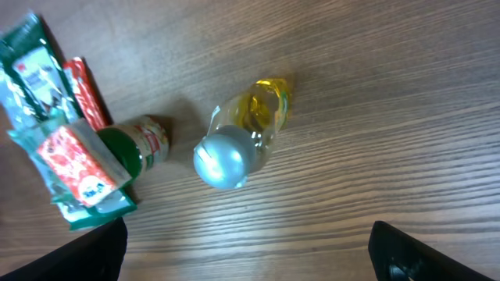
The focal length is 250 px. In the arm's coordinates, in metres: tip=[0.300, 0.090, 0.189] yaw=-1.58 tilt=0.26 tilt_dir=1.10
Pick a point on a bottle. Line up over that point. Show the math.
Bottle: at (233, 151)
Where the gripper would land: (290, 117)
Gap right in the picture ≈ -0.016 m
Gap up in the picture ≈ 0.017 m, after correcting for the viewing angle (in raw pixels, the point is below the landing spot)
Picture right, in the arm's axes = (cos(yaw), sin(yaw)) = (cos(-1.58), sin(-1.58)) = (-0.009, -1.000)
Picture up, in the arm's axes = (-sin(yaw), cos(yaw)) = (1.000, -0.009)
Move = gap right * picture right + gap up * picture up = -0.016 * (-0.009, -1.000) + 0.017 * (1.000, -0.009) = (0.017, 0.016) m
New position = tip + move = (0.300, 0.090) + (0.017, 0.016) = (0.317, 0.106) m
Distance to move = sqrt(0.017^2 + 0.016^2) = 0.023 m
Lined up before the move (within 0.02 m)? 0.023 >= 0.02, so no
